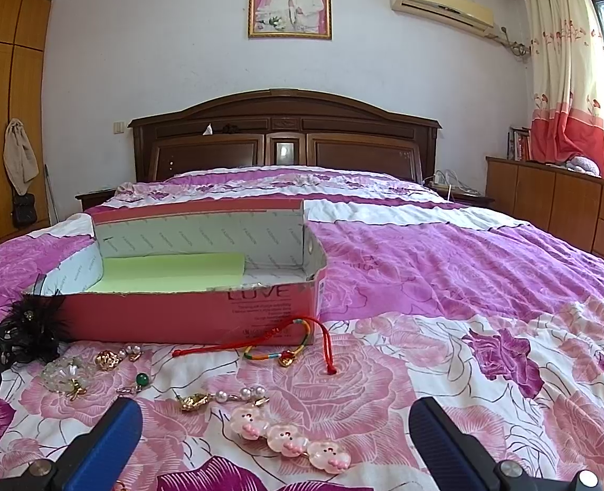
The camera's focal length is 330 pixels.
Prompt: Pixel (120, 166) or pixel (66, 310): which one is nearer the camera? Answer in a sentence.
Response: Of the two, pixel (120, 166) and pixel (66, 310), the one nearest the camera is pixel (66, 310).

Prompt: I want to know how far the black feather hair flower is from the camera. Answer in a sentence. If it isn't there, say 'unknown'.
Response: Looking through the camera, the black feather hair flower is about 188 millimetres away.

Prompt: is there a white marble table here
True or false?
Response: false

Prompt: Depth reading at the pink pig hair clip? Answer in a sentence. If it isn't there, say 'unknown'.
Response: The estimated depth of the pink pig hair clip from the camera is 140 millimetres.

Prompt: is the flowered purple bedspread @ (458, 279) further away than 900 millimetres from cam
True or false? If it isn't there, say 'unknown'.
Response: false

